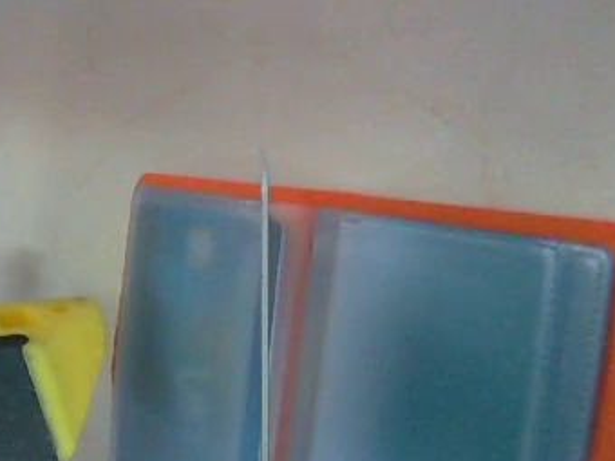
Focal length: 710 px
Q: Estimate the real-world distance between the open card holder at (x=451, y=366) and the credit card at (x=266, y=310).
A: Approximately 5.3 cm.
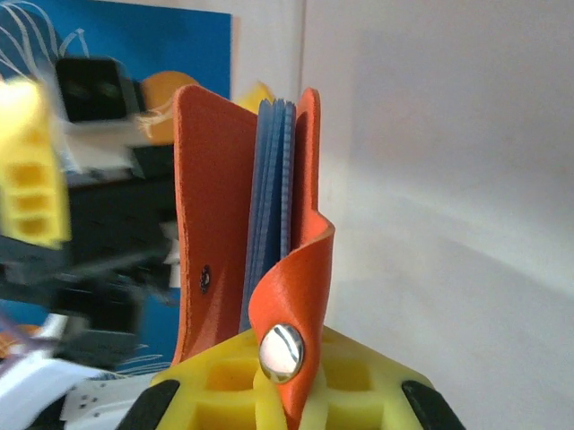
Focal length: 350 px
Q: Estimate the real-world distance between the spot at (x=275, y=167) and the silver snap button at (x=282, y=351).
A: Approximately 5.2 cm.
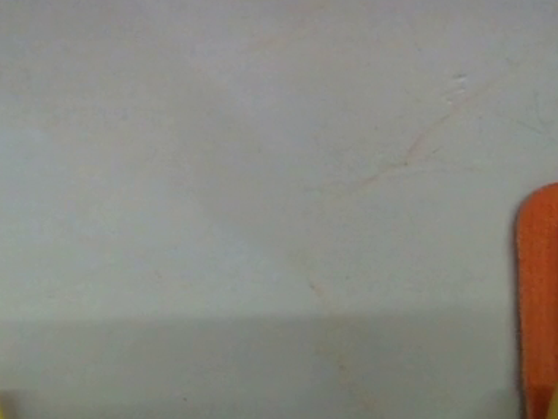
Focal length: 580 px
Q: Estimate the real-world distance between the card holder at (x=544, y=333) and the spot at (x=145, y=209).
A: Approximately 7.1 cm.
